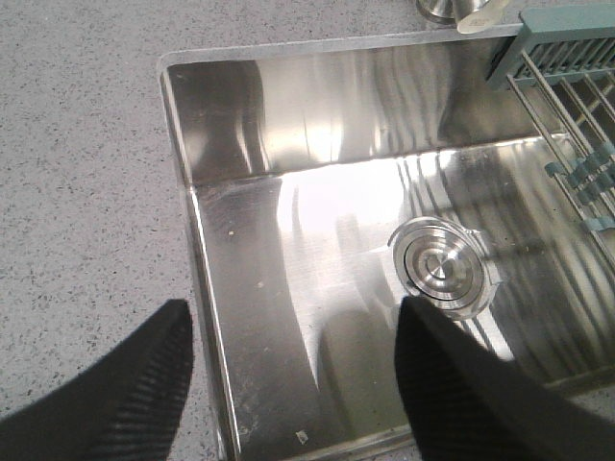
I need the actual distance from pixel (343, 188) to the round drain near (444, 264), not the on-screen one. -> 15.8 centimeters.
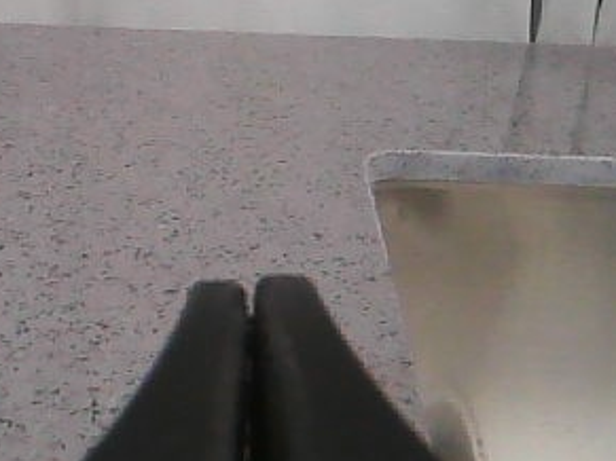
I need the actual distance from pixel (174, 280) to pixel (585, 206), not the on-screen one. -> 21.7 centimeters.
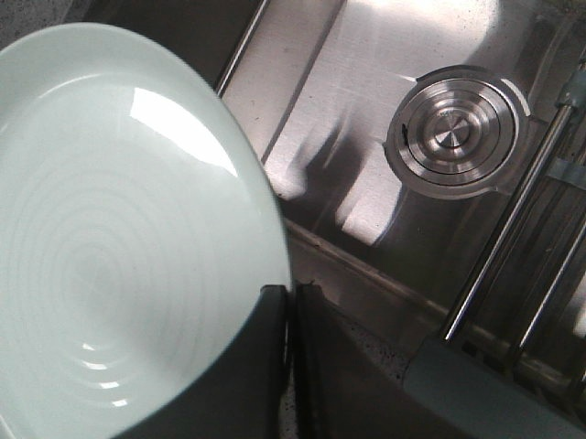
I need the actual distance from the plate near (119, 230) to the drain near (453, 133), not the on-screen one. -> 37.2 centimeters.
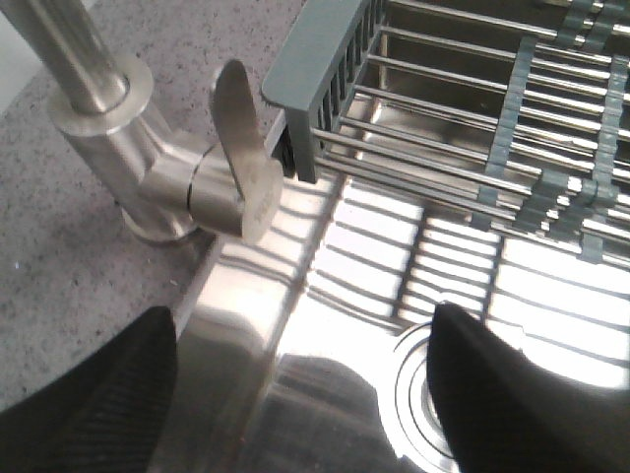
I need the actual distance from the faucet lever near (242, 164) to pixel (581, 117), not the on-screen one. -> 30.0 centimeters.
